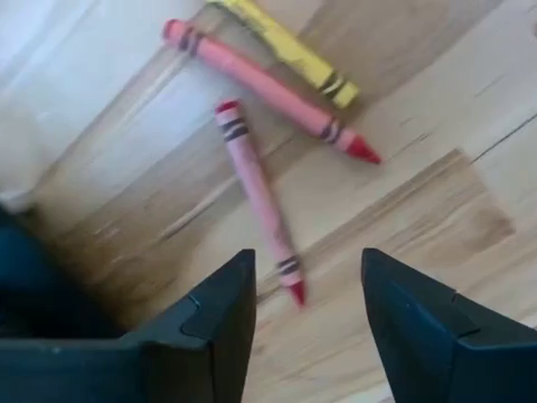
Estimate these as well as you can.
Input: If the gripper needs to retreat from the pink-red crayon at (184, 37), does it go right or left from the camera's viewpoint?
Output: Right
Input: The pink-red crayon at (184, 37) is not as close as the yellow crayon at (291, 50) to which side edge of the photo, right or left?
Output: Right
